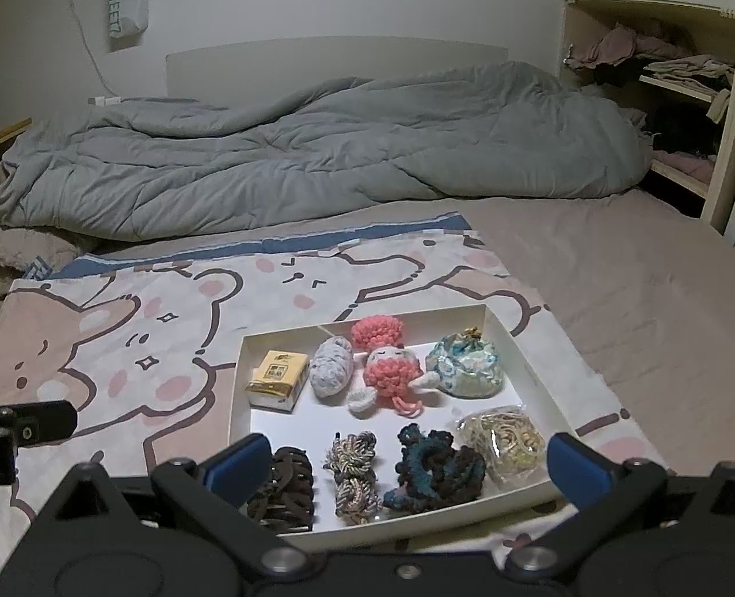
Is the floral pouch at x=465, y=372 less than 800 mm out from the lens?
yes

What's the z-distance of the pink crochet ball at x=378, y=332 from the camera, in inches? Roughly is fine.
20 in

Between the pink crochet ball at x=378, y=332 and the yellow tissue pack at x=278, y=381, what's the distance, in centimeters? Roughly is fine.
13 cm

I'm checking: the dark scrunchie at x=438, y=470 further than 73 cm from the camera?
no

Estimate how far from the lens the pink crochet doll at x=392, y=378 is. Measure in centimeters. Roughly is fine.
45 cm

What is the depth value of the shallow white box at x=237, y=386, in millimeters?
450 mm

